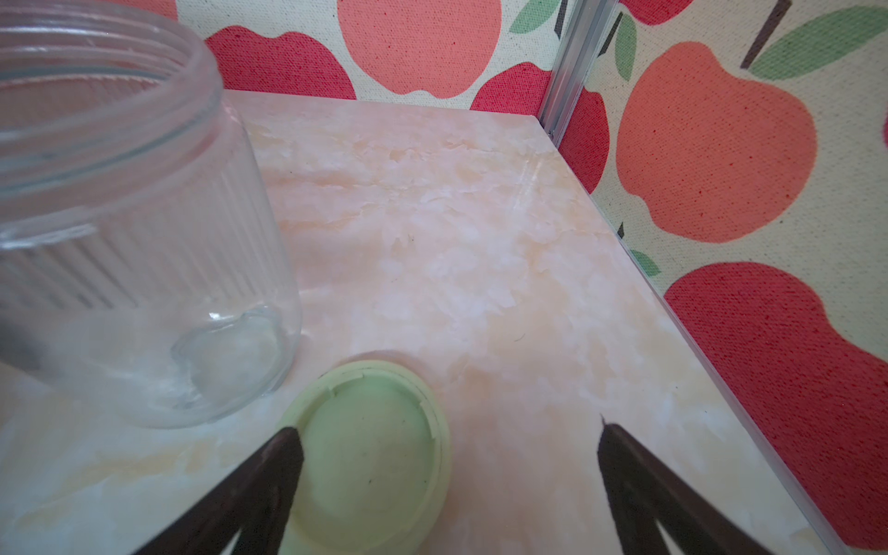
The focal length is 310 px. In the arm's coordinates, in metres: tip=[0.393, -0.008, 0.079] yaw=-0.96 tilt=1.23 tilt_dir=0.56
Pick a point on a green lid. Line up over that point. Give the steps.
Green lid: pixel (368, 421)
Spot straight below the gripper: (427, 485)
Error right in the image ≈ -0.029 m
Error up in the image ≈ 0.024 m
Image right, in the arm's axes = (cos(yaw), sin(yaw)) = (cos(-0.96), sin(-0.96)) = (0.574, -0.819)
Image up, in the arm's axes = (-sin(yaw), cos(yaw)) = (0.819, 0.574)
Move = error right × image right + error up × image up = -0.029 × (0.574, -0.819) + 0.024 × (0.819, 0.574) = (0.003, 0.038) m
New position = tip + move = (0.393, -0.008) + (0.003, 0.038) = (0.396, 0.030) m
Length of the move = √(0.003² + 0.038²) = 0.038 m
Already lined up (within 0.02 m)? 0.038 ≥ 0.02, so no
